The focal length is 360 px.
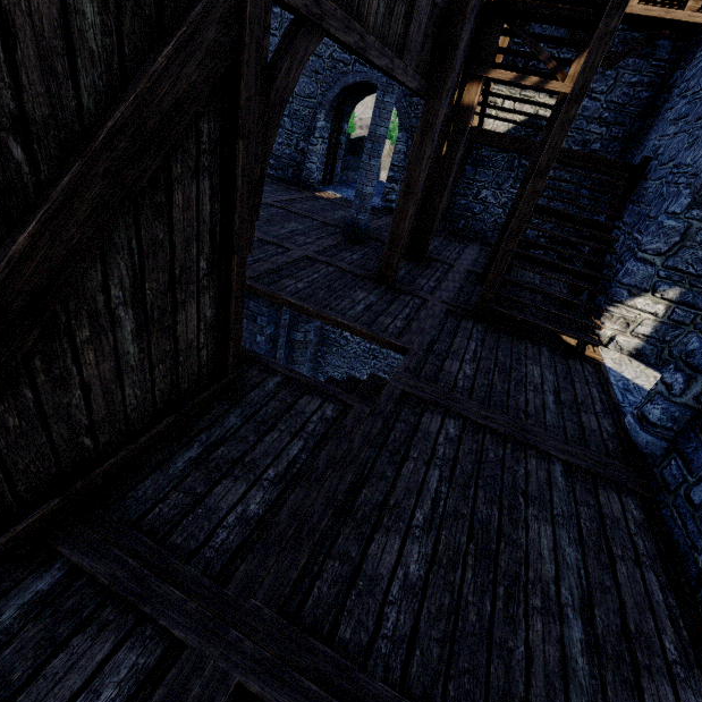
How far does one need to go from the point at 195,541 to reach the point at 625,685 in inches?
111

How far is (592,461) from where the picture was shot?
12.9 feet

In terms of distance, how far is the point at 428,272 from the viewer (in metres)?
8.39

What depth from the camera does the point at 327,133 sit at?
13.6 meters

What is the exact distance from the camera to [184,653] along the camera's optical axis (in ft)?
6.06

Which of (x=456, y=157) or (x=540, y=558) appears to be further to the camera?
(x=456, y=157)

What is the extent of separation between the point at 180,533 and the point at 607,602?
10.1 feet

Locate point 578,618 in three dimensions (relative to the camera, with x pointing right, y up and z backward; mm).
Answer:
(1571, -1849, -2504)

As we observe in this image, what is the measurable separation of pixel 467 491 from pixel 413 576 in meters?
1.01

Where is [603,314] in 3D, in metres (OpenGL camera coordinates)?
(4.52, 0.65, -6.56)

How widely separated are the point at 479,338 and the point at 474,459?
2.86m

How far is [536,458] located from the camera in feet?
12.5

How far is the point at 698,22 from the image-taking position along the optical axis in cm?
818

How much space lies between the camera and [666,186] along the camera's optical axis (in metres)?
6.85

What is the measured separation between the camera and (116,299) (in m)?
2.07

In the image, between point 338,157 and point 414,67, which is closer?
point 414,67

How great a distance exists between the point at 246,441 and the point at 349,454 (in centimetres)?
92

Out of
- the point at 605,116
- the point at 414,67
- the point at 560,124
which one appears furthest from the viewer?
the point at 605,116

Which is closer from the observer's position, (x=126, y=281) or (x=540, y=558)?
(x=126, y=281)

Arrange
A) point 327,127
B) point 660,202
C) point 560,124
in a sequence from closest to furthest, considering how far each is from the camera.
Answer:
point 560,124
point 660,202
point 327,127

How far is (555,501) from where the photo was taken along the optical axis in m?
3.36

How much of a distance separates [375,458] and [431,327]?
121 inches

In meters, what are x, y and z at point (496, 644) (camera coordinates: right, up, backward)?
(0.90, -1.83, -2.25)
